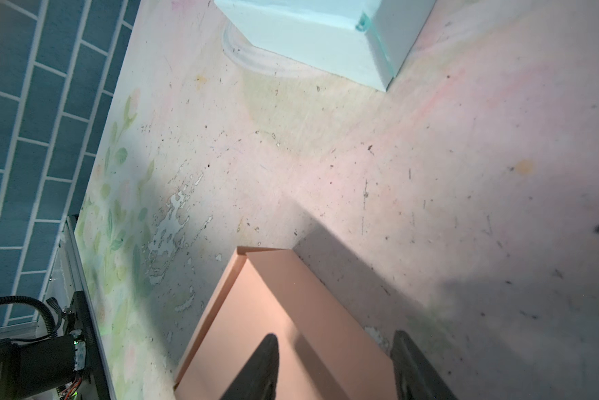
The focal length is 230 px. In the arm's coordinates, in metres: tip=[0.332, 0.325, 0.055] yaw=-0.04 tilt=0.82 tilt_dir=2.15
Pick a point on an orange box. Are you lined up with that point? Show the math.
Orange box: at (318, 384)
Where the gripper would land if it went straight down: (367, 321)
Error right in the image: about -0.004 m
Error up in the image: about -0.014 m
Image right, in the arm's axes = (cos(yaw), sin(yaw)) = (cos(-0.04), sin(-0.04)) = (0.999, -0.040)
Image up, in the arm's axes = (-sin(yaw), cos(yaw)) = (0.040, 0.999)
Move = error right * image right + error up * image up = -0.004 * (0.999, -0.040) + (-0.014) * (0.040, 0.999) = (-0.005, -0.014) m
New position = tip + move = (0.332, 0.325) + (-0.005, -0.014) = (0.327, 0.311) m
Distance to move = sqrt((-0.005)^2 + (-0.014)^2) = 0.015 m
Lined up (within 0.02 m)? 0.015 < 0.02, so yes
